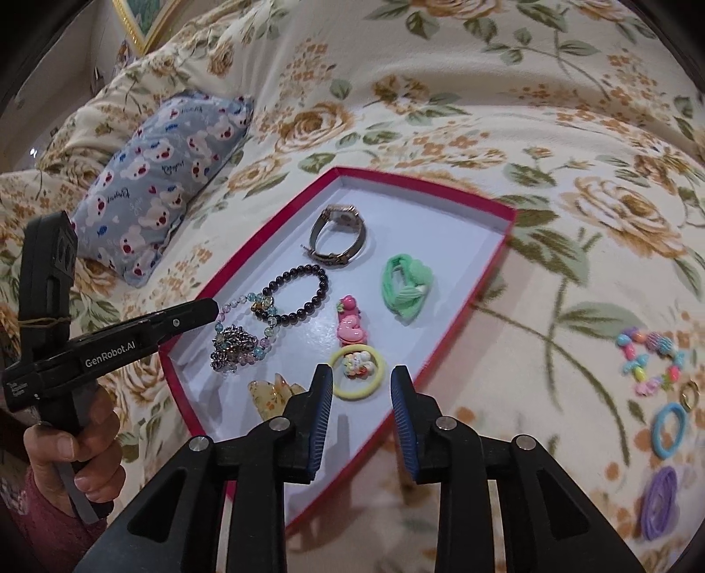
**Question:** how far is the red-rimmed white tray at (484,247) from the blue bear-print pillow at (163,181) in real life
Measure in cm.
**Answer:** 62.0

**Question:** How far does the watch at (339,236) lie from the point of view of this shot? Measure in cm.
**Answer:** 26.0

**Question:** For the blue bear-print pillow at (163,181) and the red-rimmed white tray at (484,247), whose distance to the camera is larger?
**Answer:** blue bear-print pillow

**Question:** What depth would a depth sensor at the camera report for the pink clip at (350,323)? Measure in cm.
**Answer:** 18.8

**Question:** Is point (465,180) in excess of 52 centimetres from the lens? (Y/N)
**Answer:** N

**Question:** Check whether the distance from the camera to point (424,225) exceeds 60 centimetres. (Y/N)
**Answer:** N

